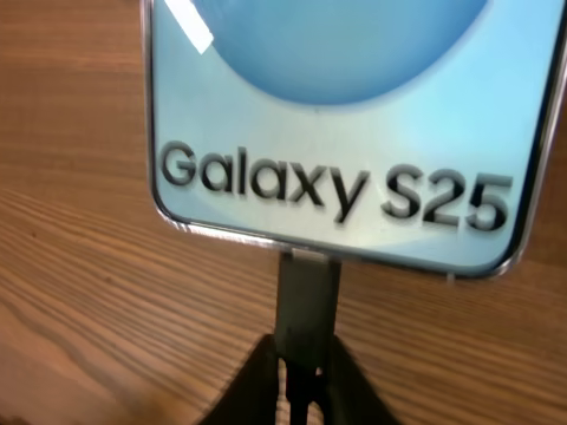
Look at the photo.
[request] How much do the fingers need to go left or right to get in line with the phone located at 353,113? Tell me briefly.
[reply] 0.3 inches right.
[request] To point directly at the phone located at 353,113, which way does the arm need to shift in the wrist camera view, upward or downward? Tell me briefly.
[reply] Looks like up.
